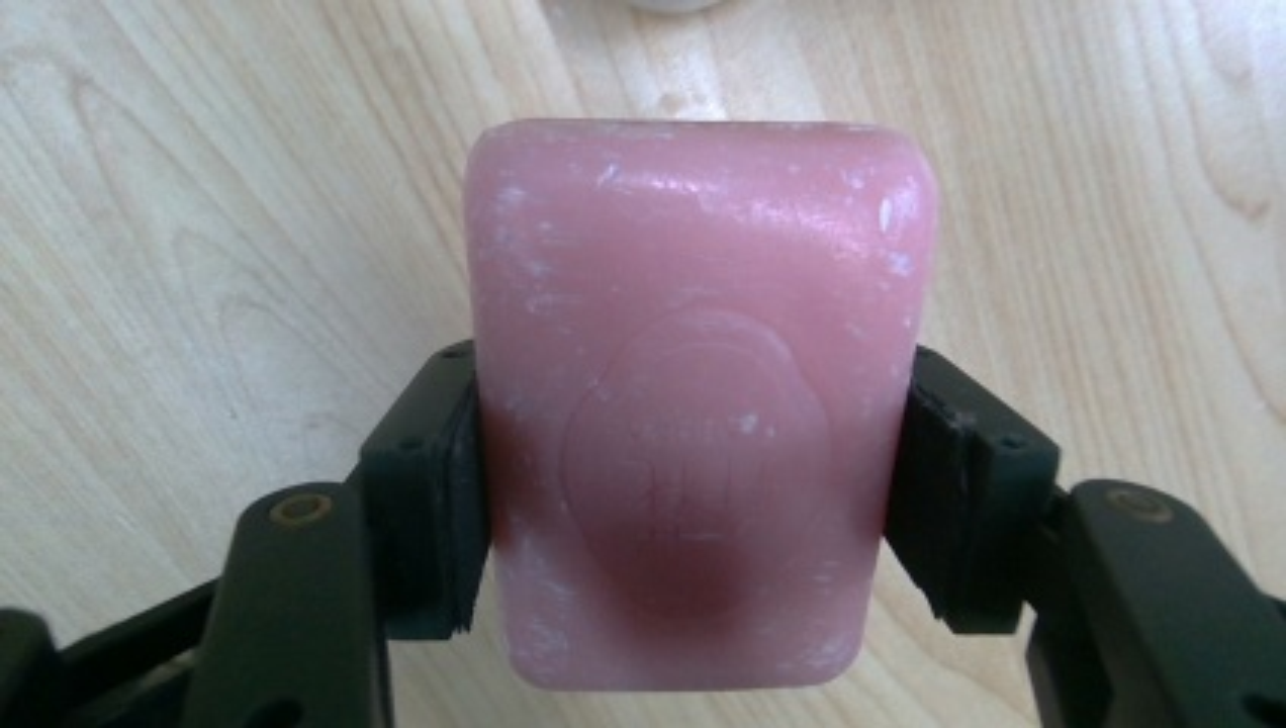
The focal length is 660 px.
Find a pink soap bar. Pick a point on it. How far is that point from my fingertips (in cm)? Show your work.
Where the fingertips would meet: pixel (694, 402), depth ≈ 11.2 cm
Pink soap bar: pixel (699, 253), depth ≈ 6.3 cm
Ahead = object depth − fingertip depth = 6.3 − 11.2 = -4.9 cm
Right of the fingertips ≈ -0.3 cm
Down from the fingertips ≈ -1.7 cm
Straight-line distance = √(ahead² + right² + down²) = √((-4.9)² + (-0.3)² + (-1.7)²) = 5.2 cm
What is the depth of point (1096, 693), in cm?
6.1
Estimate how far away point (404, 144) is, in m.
0.129
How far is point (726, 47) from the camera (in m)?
0.131
